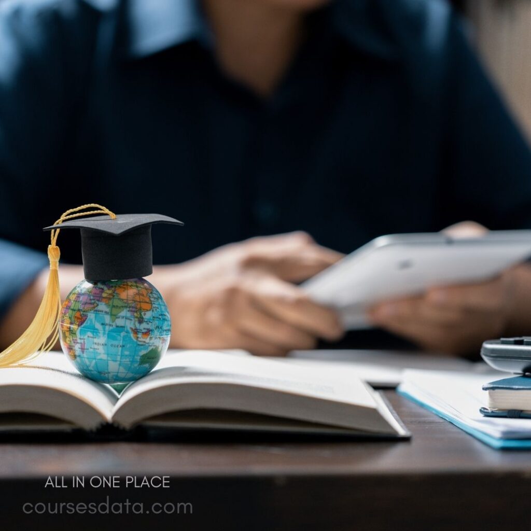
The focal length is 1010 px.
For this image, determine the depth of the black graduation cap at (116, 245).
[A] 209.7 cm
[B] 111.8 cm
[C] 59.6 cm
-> C
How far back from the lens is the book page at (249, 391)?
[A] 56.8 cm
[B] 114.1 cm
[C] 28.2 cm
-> A
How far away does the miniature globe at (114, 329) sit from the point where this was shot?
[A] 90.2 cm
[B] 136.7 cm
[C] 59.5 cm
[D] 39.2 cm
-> C
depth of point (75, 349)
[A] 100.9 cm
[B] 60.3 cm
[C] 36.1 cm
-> B
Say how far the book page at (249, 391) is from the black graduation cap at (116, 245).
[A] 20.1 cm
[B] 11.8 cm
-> B
